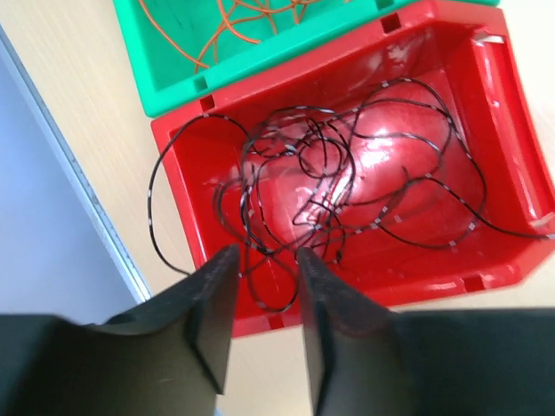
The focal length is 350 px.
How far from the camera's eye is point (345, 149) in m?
0.225

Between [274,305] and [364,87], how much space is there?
132 millimetres

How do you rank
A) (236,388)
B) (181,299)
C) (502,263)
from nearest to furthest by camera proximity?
(181,299), (502,263), (236,388)

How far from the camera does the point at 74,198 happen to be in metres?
0.322

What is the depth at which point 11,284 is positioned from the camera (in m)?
0.246

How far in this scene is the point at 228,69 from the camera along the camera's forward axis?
16.4 centimetres

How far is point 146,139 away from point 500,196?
9.61 inches

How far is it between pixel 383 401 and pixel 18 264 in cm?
30.0

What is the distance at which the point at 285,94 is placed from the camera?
171 mm

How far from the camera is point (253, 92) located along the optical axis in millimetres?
163

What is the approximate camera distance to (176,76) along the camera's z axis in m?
0.191

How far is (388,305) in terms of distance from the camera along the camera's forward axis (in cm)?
15.2

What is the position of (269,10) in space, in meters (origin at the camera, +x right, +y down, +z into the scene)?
(-0.005, -0.127, 0.223)

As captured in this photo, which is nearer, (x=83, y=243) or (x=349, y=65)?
(x=349, y=65)

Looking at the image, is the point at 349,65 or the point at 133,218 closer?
the point at 349,65

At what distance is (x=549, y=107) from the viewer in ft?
0.631

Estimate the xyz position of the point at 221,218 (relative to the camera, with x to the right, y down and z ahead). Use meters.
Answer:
(-0.032, 0.006, 0.195)

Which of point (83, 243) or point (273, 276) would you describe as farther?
point (83, 243)

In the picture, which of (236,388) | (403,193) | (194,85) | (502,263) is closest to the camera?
(502,263)

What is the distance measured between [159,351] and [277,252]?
0.617 ft

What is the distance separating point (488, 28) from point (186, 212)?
169mm

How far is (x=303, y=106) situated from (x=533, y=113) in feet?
0.428

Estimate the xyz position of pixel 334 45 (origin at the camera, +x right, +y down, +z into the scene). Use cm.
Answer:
(2.5, -7.0, 15.0)
